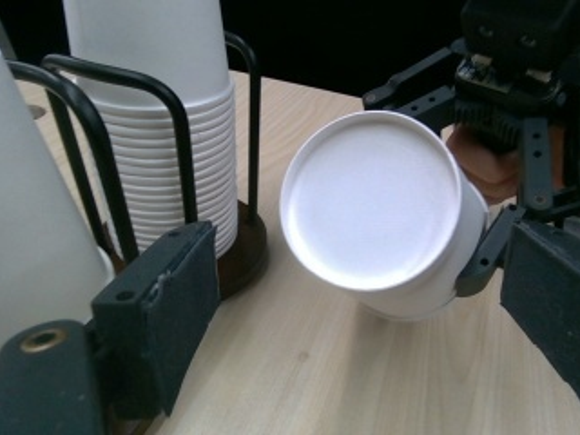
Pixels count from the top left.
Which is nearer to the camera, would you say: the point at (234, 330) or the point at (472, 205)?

That's the point at (472, 205).

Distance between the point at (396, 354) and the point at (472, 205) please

The distance is about 112 millimetres.

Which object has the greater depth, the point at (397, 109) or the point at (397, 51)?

The point at (397, 51) is further away.

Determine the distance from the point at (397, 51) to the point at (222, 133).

approx 659 millimetres

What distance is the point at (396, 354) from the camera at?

It's 210 millimetres away.

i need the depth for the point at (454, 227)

Roughly 101 millimetres.

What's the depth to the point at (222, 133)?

Looks like 203 millimetres.

